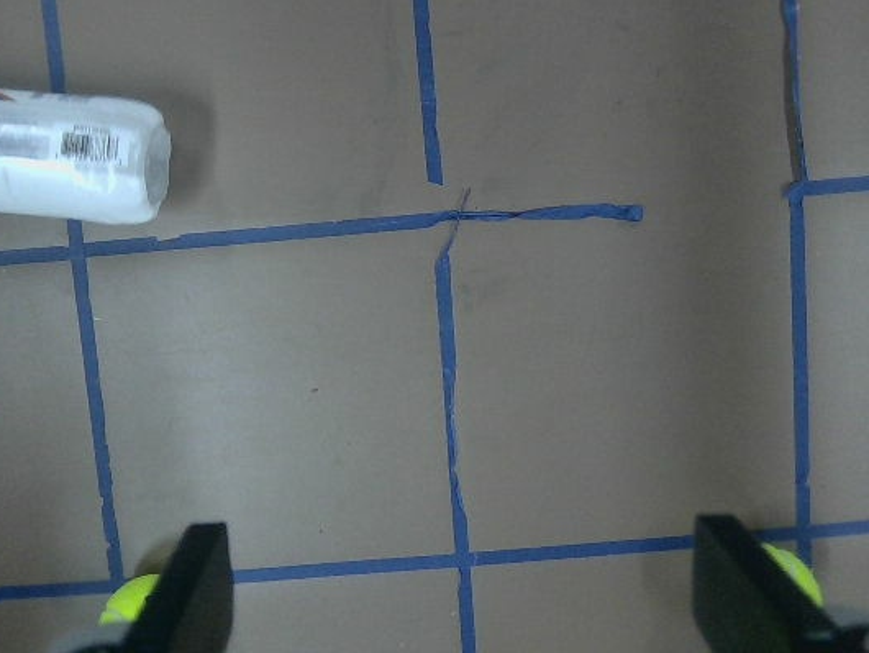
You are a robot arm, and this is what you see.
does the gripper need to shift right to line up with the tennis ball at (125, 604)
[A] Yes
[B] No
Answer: [B]
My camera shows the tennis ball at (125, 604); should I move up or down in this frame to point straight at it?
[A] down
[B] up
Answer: [A]
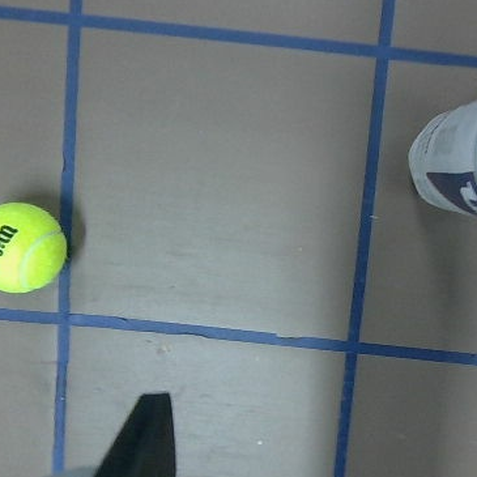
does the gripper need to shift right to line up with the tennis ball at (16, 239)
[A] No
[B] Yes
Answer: [A]
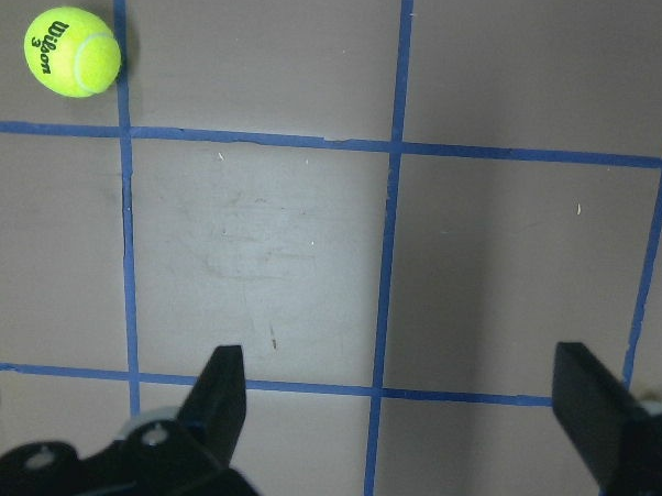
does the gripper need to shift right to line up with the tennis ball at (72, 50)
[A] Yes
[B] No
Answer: [B]
